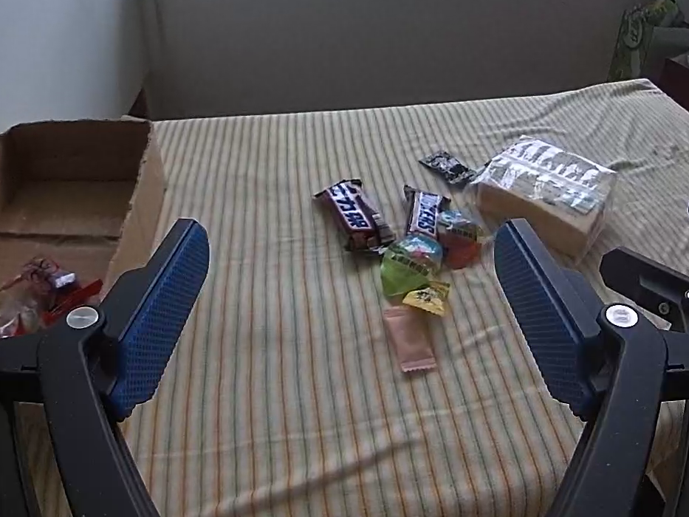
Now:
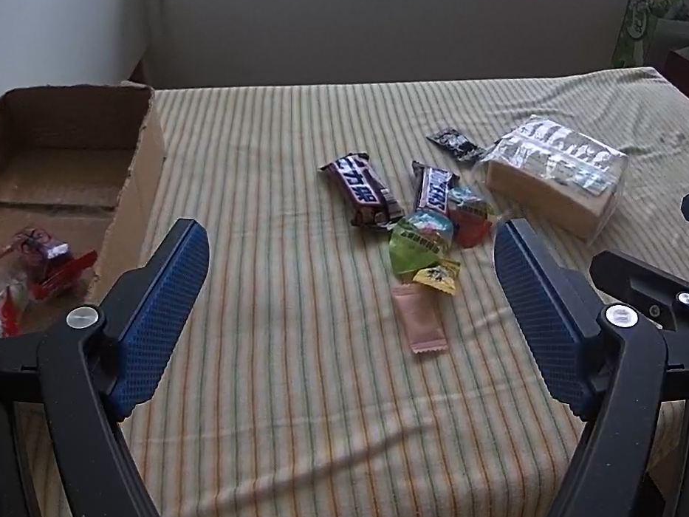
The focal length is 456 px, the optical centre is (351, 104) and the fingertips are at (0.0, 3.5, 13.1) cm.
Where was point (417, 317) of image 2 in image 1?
[407, 338]
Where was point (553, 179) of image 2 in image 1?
[541, 199]
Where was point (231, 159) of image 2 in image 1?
[229, 188]
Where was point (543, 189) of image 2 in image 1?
[532, 209]
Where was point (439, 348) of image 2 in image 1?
[428, 366]
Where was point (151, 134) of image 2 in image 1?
[152, 167]
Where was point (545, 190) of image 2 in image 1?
[534, 210]
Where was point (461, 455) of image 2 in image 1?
[448, 467]
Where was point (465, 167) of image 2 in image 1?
[456, 189]
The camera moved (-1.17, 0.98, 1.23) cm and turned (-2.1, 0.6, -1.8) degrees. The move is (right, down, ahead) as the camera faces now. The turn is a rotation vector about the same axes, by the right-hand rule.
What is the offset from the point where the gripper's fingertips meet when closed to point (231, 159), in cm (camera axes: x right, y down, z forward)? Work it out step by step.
Match in image 1: (229, 188)
Lens distortion: small
Corrected for the turn = (229, 188) rotated by (2.1, -0.6, 1.8) degrees = (222, 167)
Shift in x = 222 − 231 = -9 px, too small to triangulate
Estimated depth ≈ 37.0 cm
Right of the camera ≈ -10.0 cm
Down from the camera ≈ 4.6 cm
From the fingertips = (right, down, depth) − fingertips = (-10.0, 4.6, 37.0) − (0.0, 3.5, 13.1) = (-10.0, 1.1, 23.9) cm
Would the fingertips close on that exact spot? no
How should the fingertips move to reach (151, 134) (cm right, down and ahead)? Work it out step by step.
Match in image 1: (152, 167)
Lens distortion: too large to triangulate
Estimated depth ≈ 31.2 cm
Right of the camera ≈ -14.7 cm
Down from the camera ≈ 2.2 cm
From the fingertips = (right, down, depth) − fingertips = (-14.7, 2.2, 31.2) − (0.0, 3.5, 13.1) = (-14.7, -1.3, 18.1) cm
Would the fingertips close on that exact spot? no
